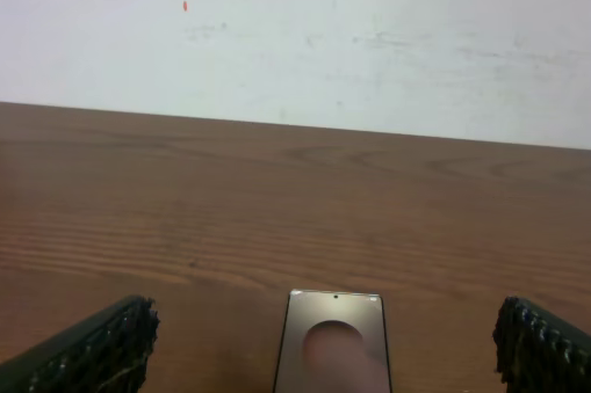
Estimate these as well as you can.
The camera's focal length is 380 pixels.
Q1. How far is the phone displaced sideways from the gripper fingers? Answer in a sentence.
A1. Lining my fingers up with the phone takes a sideways move of 0.3 centimetres right.

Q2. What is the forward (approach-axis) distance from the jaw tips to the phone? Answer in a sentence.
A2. The phone lies ahead of the gripper tips, along the gripper axis, by 11.6 centimetres.

